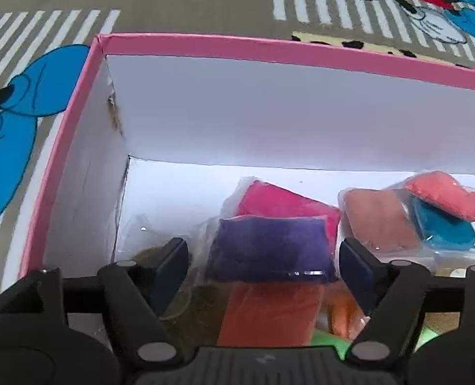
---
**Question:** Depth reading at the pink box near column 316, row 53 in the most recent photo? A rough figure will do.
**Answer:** Roughly 16 cm.

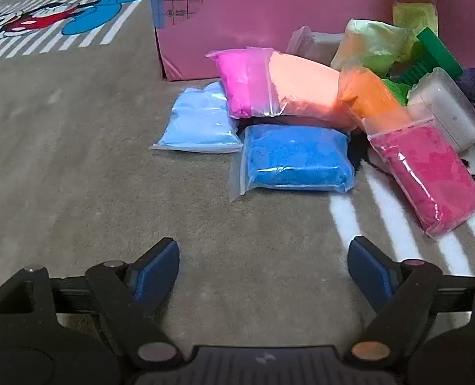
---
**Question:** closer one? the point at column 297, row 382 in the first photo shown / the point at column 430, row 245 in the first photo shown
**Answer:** I'd say the point at column 297, row 382 in the first photo shown.

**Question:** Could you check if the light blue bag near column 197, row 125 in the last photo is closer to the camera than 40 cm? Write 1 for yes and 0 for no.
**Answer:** 1

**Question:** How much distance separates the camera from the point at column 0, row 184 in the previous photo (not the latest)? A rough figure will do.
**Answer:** I'd say 22 cm.

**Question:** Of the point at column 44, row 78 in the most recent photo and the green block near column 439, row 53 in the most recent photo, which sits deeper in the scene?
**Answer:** My answer is the point at column 44, row 78 in the most recent photo.

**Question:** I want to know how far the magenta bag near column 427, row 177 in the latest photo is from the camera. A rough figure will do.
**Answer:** It's roughly 16 cm from the lens.

